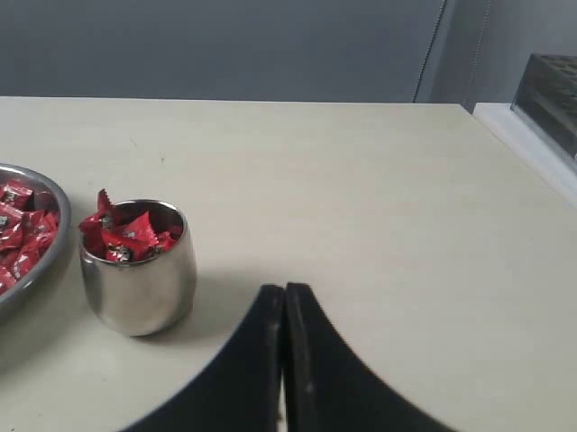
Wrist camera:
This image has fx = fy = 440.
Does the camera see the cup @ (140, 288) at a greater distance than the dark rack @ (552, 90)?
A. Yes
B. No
B
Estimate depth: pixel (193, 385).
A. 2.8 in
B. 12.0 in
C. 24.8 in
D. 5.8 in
A
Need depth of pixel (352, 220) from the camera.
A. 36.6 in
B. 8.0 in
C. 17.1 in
C
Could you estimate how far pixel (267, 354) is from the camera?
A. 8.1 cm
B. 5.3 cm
A
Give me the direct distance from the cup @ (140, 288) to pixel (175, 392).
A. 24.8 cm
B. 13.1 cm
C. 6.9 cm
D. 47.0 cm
C
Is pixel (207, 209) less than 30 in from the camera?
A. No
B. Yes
B
